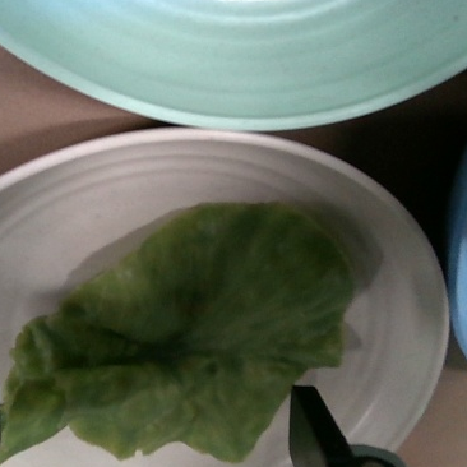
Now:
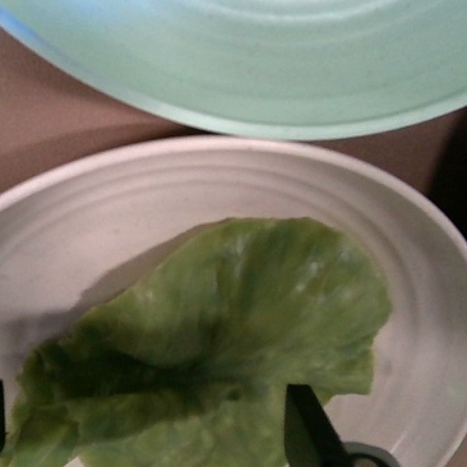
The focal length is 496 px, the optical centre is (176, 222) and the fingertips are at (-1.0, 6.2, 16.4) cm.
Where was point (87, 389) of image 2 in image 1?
[75, 361]
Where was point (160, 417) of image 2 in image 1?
[142, 387]
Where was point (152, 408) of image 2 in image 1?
[134, 378]
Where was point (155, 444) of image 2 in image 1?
[138, 413]
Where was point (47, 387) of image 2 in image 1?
[38, 360]
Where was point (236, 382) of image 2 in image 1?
[213, 355]
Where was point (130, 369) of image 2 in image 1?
[114, 343]
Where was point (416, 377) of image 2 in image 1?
[382, 350]
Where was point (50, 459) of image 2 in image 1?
[42, 427]
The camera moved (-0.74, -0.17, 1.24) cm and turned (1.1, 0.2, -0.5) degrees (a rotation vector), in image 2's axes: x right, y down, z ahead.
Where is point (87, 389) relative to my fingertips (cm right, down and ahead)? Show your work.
Match in image 1: (75, 361)
Lens distortion: small
Without the rotation = (75, 361) rotated by (-1.1, -0.2, 0.5) degrees = (71, 371)
Shift in y = 371 − 389 = -18 px
Pixels from centre = 371 − 222 = 149 px
Depth = (focal length × move down − pixels from centre × move ahead) / shift = (496 × (-0.17) − 149 × 1.24) / (-18) = (-84.32 − 184.76) / (-18) = -269.08 / (-18) = 14.9 cm
Right of the camera = (x − centre x) × depth / focal length = (87 − 176) × 14.9 / 496 = -2.7 cm
Down from the camera = (y − centre y) × depth / focal length = (389 − 222) × 14.9 / 496 = 5.0 cm
From the fingertips = (right, down, depth) − fingertips = (-2.7, 5.0, 14.9) − (-1.0, 6.2, 16.4) = (-1.7, -1.2, -1.5) cm
Between the fingers? maybe
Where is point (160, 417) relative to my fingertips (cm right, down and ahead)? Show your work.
Match in image 1: (142, 387)
Lens distortion: small
Without the rotation = (142, 387) rotated by (-1.1, -0.2, 0.5) degrees = (139, 397)
Shift in x = 139 − 160 = -21 px
Pixels from centre = 139 − 176 = -37 px
Depth = (focal length × move right − pixels from centre × move ahead) / shift = (496 × (-0.74) − (-37) × 1.24) / (-21) = (-367.04 − (-45.88)) / (-21) = -321.16 / (-21) = 15.3 cm
Right of the camera = (x − centre x) × depth / focal length = (160 − 176) × 15.3 / 496 = -0.5 cm
Down from the camera = (y − centre y) × depth / focal length = (417 − 222) × 15.3 / 496 = 6.0 cm
From the fingertips = (right, down, depth) − fingertips = (-0.5, 6.0, 15.3) − (-1.0, 6.2, 16.4) = (0.5, -0.2, -1.1) cm
Between the fingers? yes
